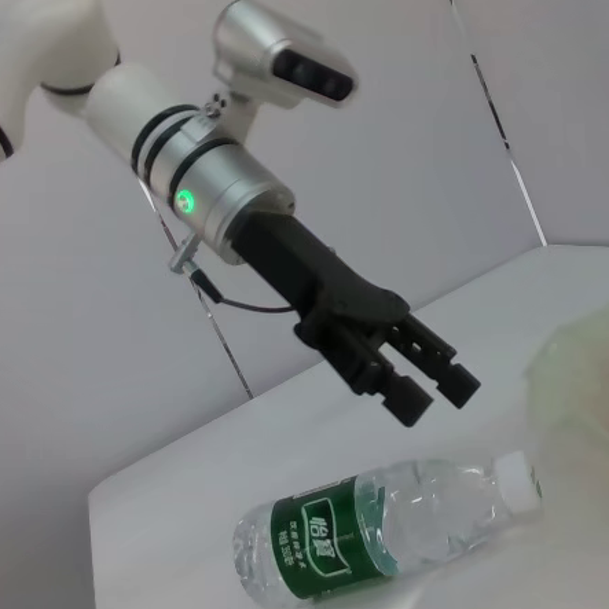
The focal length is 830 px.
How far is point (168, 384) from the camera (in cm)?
91.8
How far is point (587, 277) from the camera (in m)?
0.84
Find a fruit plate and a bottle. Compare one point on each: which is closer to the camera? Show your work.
Fruit plate: pixel (591, 397), depth: about 53.8 cm
Bottle: pixel (406, 517), depth: about 46.2 cm
Comparison: 46.2 < 53.8
Closer: bottle
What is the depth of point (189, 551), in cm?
63.3
